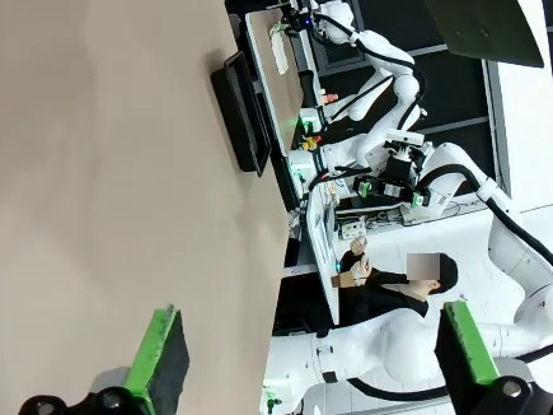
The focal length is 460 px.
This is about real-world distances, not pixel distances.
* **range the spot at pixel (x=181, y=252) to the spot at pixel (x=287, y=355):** 558 mm
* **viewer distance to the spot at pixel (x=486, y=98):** 4485 mm
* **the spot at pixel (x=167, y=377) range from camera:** 121 mm
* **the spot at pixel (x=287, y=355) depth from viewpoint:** 930 mm
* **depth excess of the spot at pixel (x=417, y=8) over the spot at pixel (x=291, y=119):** 2018 mm
